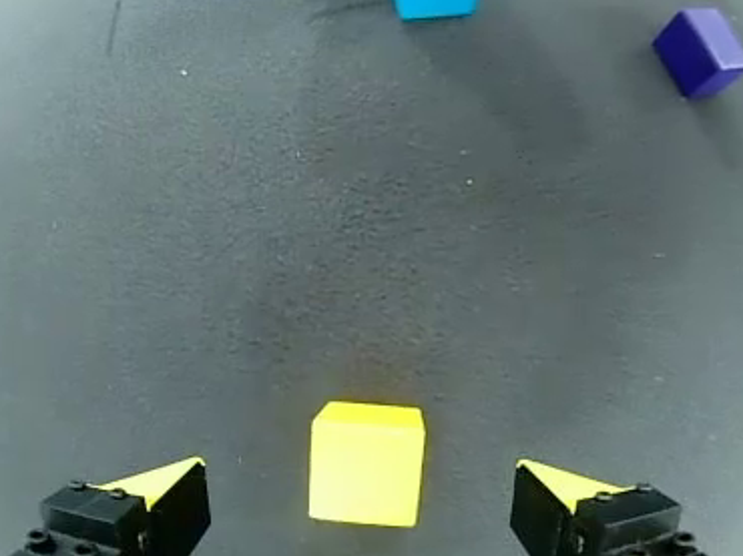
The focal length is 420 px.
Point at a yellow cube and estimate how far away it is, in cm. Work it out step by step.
Position in the image: (368, 444)
Opposite edges: (309, 459), (419, 468)
Apparent span = sqrt((419 - 309)^2 + (468 - 459)^2) = 110 px
Real span: about 3.0 cm
Depth = focal length * real span / apparent span = 420 * 3.0 / 110 = 11.5 cm
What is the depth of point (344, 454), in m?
0.108
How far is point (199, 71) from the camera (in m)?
0.146
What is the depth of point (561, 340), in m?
0.132
